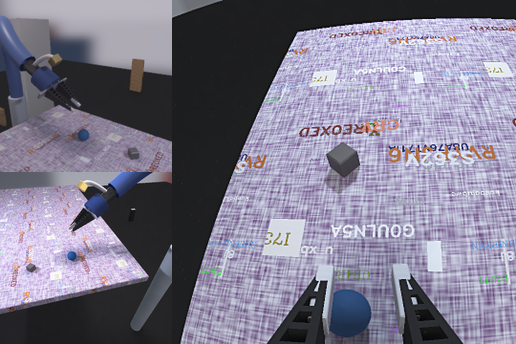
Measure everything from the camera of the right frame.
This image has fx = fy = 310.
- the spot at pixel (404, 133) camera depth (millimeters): 375
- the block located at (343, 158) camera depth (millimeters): 332
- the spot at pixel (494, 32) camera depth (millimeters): 507
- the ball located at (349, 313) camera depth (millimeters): 215
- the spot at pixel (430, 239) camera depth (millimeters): 281
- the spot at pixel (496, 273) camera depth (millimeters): 245
